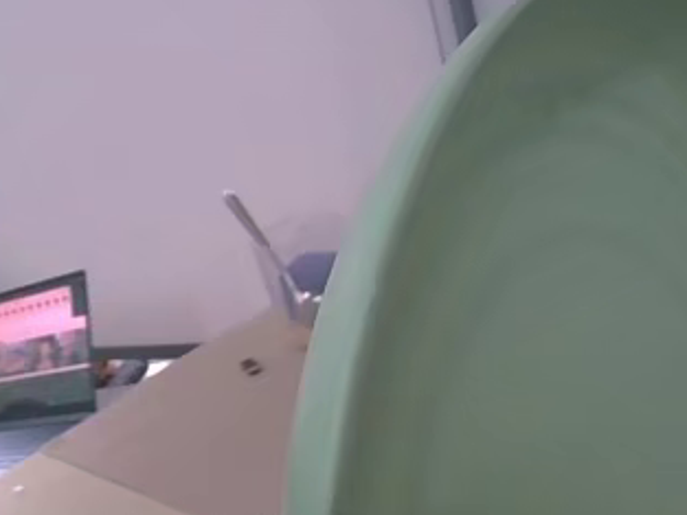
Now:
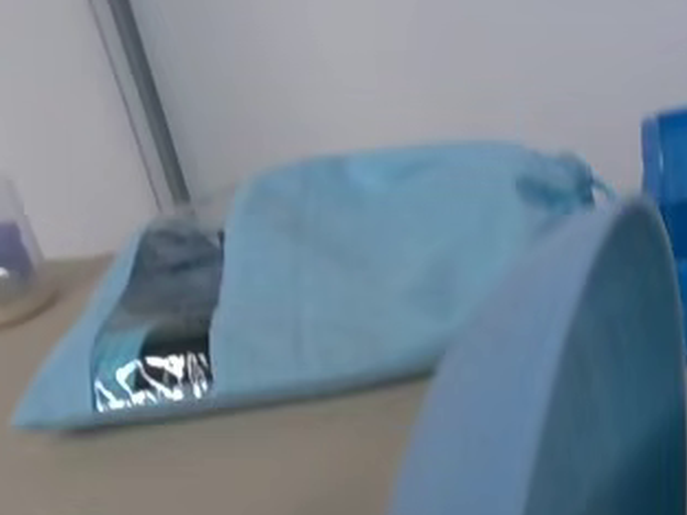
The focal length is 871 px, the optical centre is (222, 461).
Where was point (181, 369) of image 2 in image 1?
hidden
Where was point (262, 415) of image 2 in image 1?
hidden
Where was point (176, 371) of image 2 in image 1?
hidden
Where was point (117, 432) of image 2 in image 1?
hidden
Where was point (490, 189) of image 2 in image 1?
out of view
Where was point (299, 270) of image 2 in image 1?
hidden
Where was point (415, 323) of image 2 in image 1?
hidden
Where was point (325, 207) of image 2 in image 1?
hidden
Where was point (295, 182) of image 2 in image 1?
hidden
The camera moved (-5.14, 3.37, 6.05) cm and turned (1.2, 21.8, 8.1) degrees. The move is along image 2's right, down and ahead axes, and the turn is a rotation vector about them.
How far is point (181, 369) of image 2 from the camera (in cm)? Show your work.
In image 1: hidden, so can't triangulate
Depth ≈ 50.8 cm
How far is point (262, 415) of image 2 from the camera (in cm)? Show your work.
In image 1: hidden, so can't triangulate
Depth ≈ 50.7 cm
